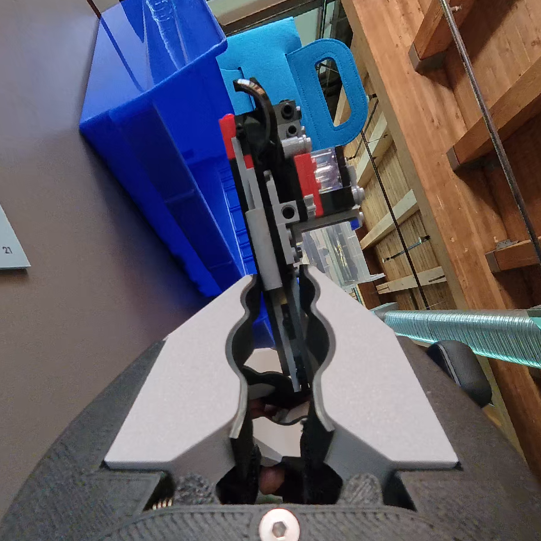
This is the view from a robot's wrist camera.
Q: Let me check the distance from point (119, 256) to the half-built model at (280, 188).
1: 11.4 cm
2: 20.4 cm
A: 1: 11.4 cm
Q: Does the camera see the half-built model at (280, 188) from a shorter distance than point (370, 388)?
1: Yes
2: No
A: 2: No
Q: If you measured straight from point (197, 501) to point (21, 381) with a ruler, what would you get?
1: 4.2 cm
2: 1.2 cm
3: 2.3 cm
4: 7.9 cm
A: 4: 7.9 cm
